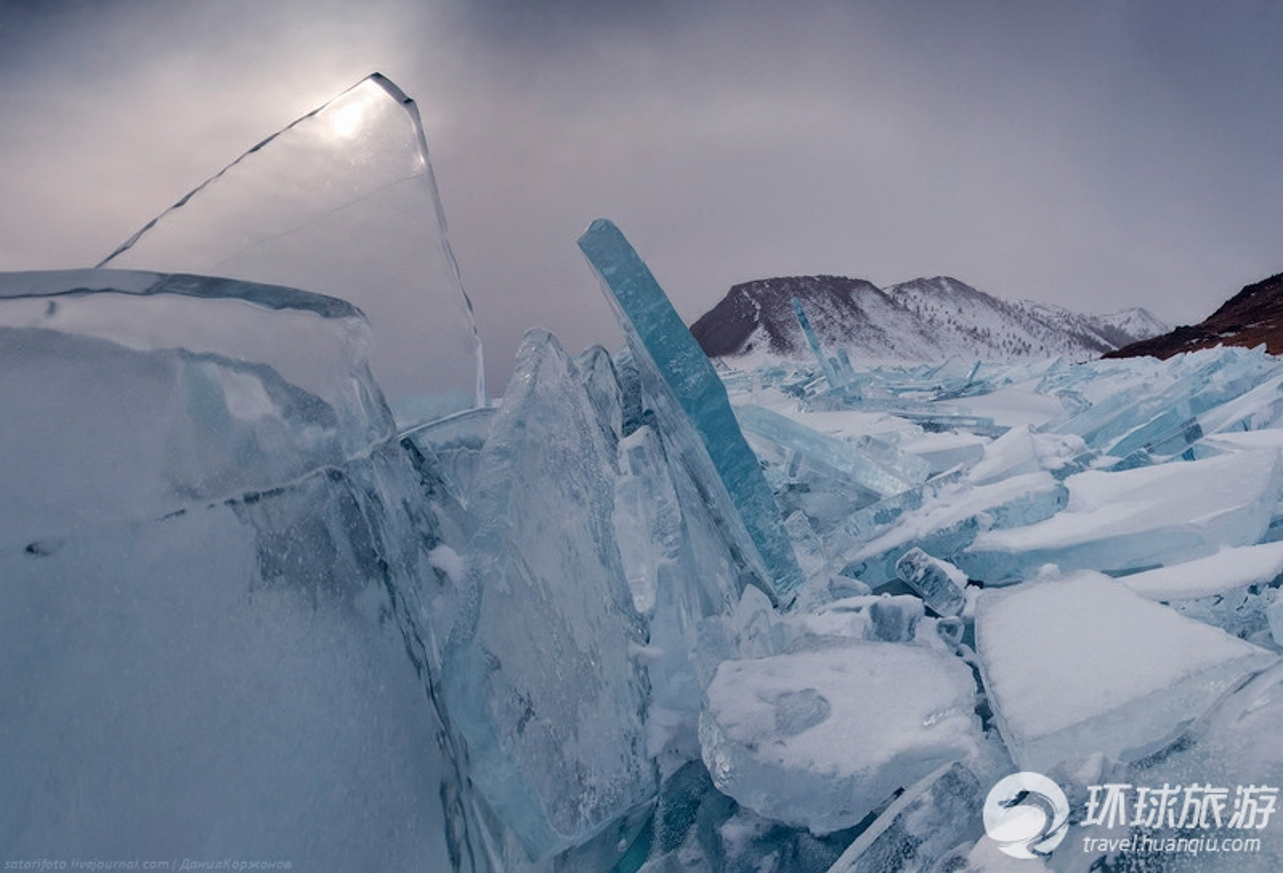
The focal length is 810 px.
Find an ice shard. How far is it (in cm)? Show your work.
Pixel: (547, 620)
Endpoints: (538, 331), (557, 851)
Apparent span = sqrt((557 - 538)^2 + (851 - 331)^2) = 520 px
Real span: about 85.0 cm
Depth = focal length * real span / apparent span = 810 * 85.0 / 520 = 132.4 cm
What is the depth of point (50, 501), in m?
0.960
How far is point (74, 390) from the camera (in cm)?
100.3
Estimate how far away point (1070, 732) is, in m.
1.200
